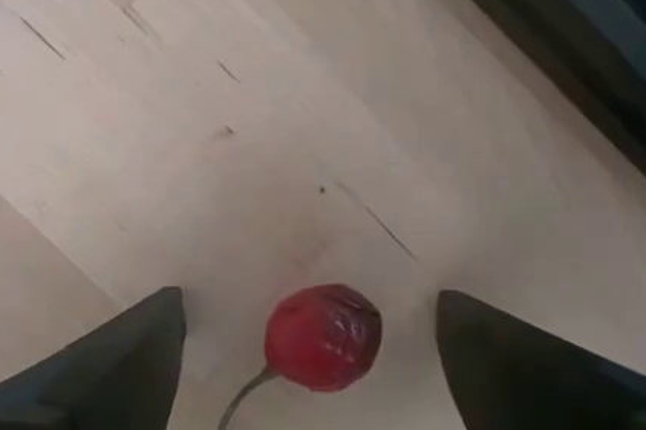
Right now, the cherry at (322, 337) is 1.4 centimeters from the gripper tips.
